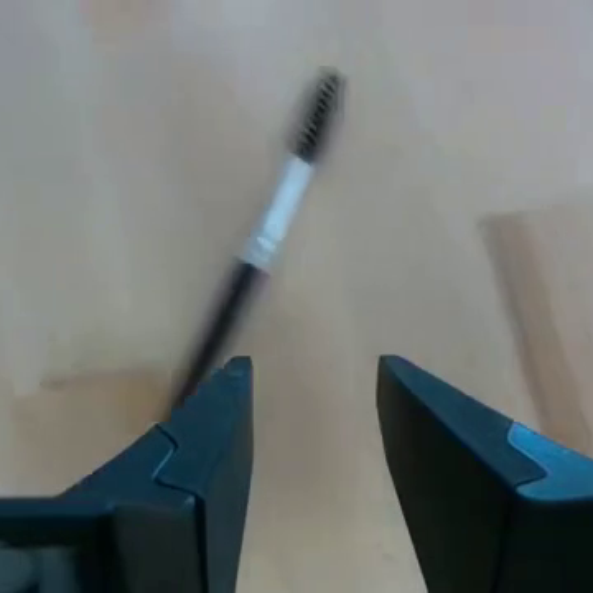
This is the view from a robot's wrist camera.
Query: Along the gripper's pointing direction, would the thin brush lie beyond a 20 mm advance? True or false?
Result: True
